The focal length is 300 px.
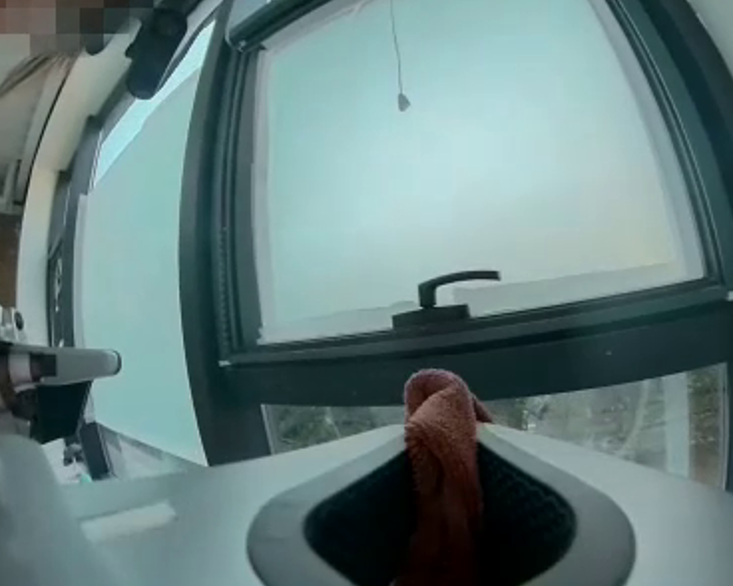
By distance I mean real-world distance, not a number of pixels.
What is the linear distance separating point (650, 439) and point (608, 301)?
0.234 meters

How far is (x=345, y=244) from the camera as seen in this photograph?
1.753ft

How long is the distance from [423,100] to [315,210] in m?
0.278

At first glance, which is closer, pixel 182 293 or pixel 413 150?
pixel 413 150

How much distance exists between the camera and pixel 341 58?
56.1 centimetres

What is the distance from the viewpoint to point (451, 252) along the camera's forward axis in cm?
43.6

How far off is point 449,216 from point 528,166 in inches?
5.64

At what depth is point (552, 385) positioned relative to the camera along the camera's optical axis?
11.89 inches

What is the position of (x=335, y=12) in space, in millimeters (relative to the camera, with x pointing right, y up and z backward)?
(-114, 650, -570)

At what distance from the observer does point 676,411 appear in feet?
0.858

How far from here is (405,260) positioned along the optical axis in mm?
474

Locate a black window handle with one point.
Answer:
(431, 295)

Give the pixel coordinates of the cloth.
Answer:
(429, 549)

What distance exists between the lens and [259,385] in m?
0.544

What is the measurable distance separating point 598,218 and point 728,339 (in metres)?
0.235

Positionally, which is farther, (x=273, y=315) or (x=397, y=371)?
(x=273, y=315)

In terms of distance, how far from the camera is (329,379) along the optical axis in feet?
1.511

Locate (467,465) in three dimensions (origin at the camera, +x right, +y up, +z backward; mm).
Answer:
(30, -58, -88)

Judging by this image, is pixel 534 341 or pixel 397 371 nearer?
pixel 534 341
